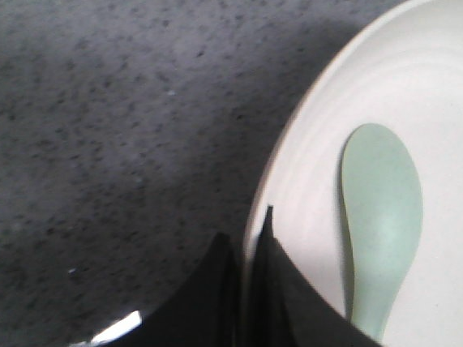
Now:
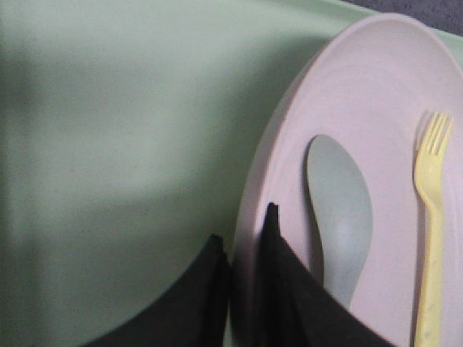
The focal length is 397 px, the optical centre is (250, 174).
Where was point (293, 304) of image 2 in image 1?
on the gripper
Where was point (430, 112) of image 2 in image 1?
out of view
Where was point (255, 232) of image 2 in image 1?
moved
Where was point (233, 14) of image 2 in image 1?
out of view
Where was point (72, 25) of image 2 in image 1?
out of view
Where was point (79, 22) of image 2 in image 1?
out of view
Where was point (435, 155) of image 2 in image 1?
out of view
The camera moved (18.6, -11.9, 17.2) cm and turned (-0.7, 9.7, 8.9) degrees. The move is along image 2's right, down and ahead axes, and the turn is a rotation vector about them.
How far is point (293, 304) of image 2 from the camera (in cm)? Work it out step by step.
Match in image 1: it moves with the camera, so can't triangulate
Estimated depth ≈ 8.4 cm
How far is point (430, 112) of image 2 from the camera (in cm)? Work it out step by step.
Match in image 1: out of view, so can't triangulate
Estimated depth ≈ 24.3 cm
